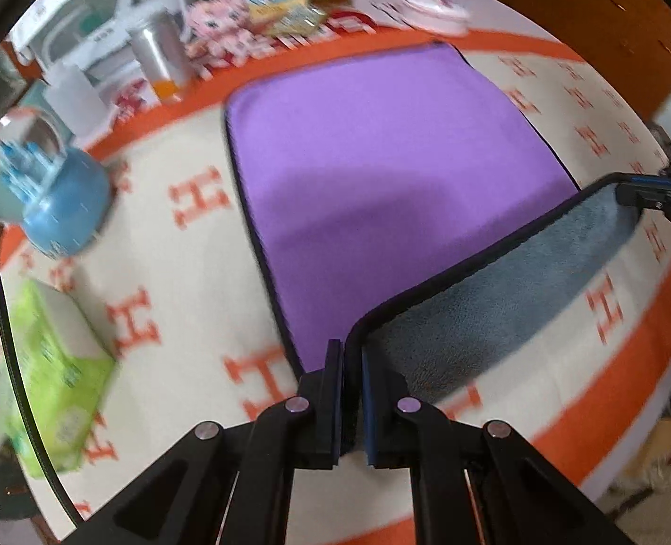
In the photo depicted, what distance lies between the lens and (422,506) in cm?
4.3

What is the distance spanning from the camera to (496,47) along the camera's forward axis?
11.37 inches

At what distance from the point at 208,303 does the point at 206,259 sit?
31mm

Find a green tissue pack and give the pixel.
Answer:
(50,371)

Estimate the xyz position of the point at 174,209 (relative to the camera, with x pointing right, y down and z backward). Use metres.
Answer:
(-0.129, -0.051, -0.204)

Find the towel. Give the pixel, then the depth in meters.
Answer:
(386, 163), 0.204 meters

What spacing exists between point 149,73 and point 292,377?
33.0cm

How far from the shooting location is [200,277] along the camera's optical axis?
18.5cm

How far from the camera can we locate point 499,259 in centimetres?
14.7

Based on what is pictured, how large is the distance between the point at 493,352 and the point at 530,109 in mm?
281

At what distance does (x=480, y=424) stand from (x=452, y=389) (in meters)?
0.034

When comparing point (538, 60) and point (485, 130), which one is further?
point (538, 60)

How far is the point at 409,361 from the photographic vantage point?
0.427 feet

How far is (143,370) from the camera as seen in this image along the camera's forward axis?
0.540ft

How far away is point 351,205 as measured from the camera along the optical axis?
19.3 centimetres

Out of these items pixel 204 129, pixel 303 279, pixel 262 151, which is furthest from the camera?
pixel 204 129

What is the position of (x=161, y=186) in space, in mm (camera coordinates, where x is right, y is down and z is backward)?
(-152, -75, -212)

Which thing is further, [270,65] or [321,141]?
[270,65]

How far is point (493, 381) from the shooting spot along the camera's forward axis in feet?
0.515
